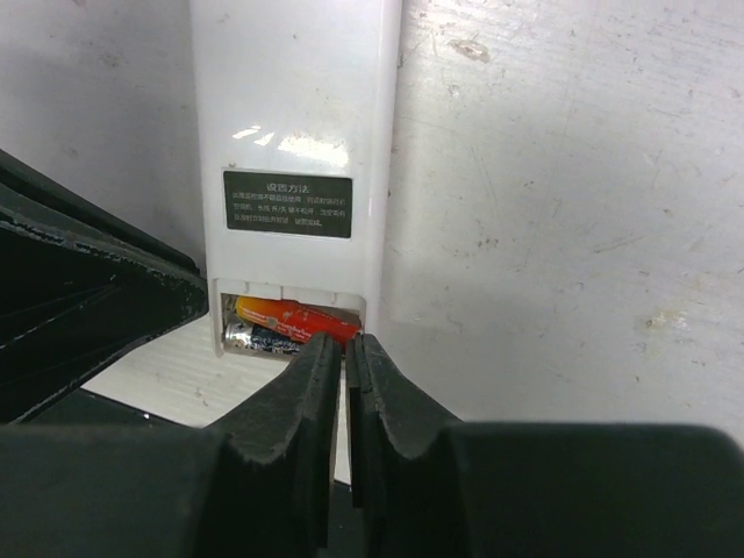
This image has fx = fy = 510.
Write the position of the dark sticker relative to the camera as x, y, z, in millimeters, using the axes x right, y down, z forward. -17, -21, 142
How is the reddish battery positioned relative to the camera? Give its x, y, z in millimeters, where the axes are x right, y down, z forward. -21, 12, 156
